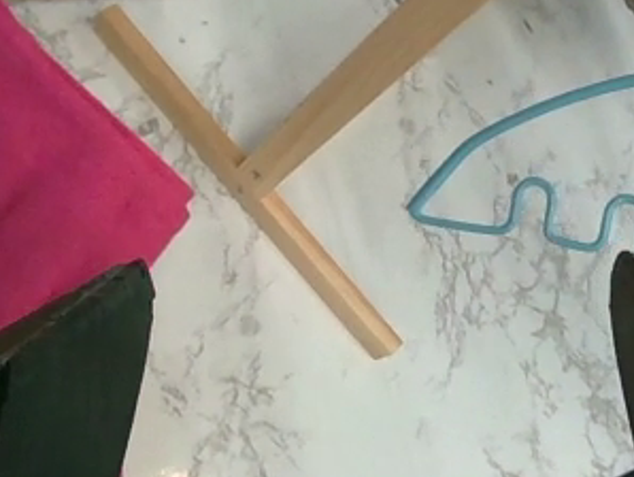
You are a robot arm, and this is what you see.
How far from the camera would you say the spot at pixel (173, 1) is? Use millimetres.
548
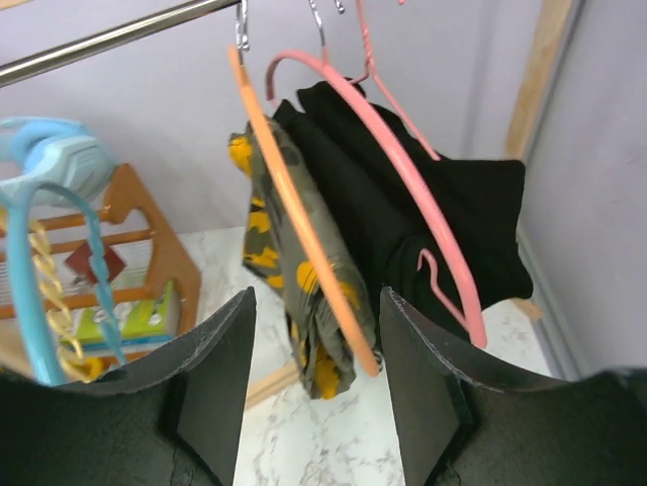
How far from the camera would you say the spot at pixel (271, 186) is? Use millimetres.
368
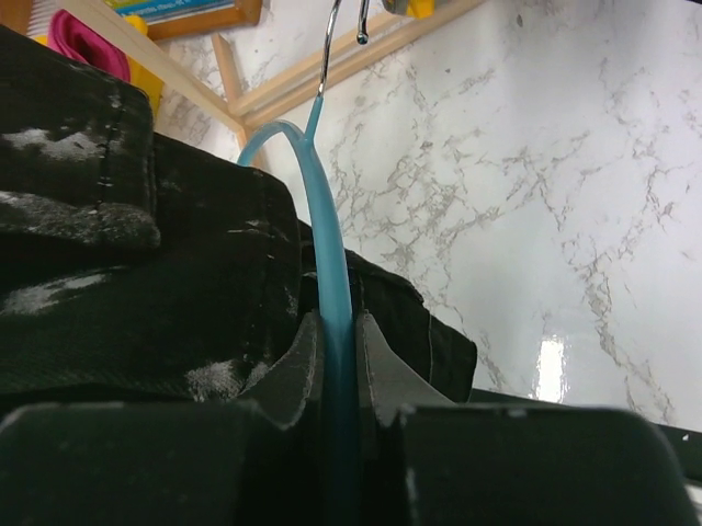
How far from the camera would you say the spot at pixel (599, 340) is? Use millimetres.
352
